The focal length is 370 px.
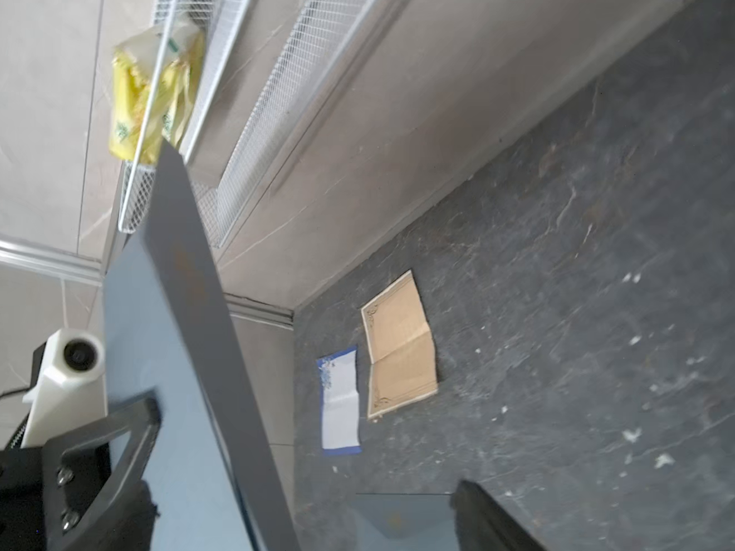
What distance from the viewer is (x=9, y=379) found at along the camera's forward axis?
53.7cm

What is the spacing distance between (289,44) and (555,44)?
0.296m

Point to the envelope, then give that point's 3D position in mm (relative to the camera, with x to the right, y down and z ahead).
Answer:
[165, 441], at (-91, 70, 154)

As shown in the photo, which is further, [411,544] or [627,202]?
[411,544]

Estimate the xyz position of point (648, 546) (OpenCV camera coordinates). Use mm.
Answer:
(214, 196, 324)

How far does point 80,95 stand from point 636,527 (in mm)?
683

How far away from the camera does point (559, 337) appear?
0.414 m

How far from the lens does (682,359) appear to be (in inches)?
13.35

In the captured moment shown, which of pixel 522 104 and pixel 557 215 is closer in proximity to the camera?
pixel 557 215

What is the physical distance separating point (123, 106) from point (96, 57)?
0.149 m

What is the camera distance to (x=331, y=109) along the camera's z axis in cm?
48.1

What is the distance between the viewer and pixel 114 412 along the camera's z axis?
0.167 metres

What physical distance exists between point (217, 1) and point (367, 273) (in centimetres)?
45.4

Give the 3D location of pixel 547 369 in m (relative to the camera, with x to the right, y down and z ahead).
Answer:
(0.178, 0.091, 0.414)

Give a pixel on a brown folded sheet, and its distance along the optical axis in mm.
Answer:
(401,348), 579 mm

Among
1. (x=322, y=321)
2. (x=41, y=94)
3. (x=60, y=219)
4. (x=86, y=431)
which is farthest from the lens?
(x=322, y=321)

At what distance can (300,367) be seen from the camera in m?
0.804

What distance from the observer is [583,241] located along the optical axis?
420 mm

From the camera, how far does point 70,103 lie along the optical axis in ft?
1.349
